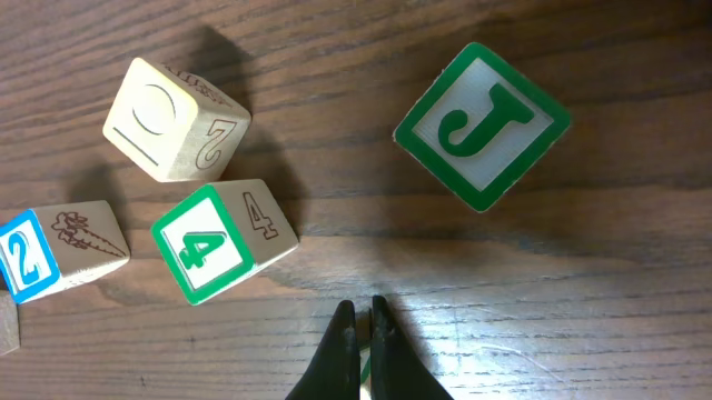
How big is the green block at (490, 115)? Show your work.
Actual size ≈ 2.9 cm
Endpoints: (437, 177), (524, 78)
Apparent size = sqrt((524 - 437)^2 + (177 - 78)^2) = 132 px
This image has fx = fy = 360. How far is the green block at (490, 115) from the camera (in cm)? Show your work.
Distance from the camera = focal length * actual size / apparent size = 360 * 2.9 / 132 = 7.9 cm
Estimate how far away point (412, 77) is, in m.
0.119
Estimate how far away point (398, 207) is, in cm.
12.4
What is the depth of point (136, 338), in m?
0.164
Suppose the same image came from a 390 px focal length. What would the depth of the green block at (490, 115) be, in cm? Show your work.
Distance from the camera = focal length * actual size / apparent size = 390 * 2.9 / 132 = 8.6 cm
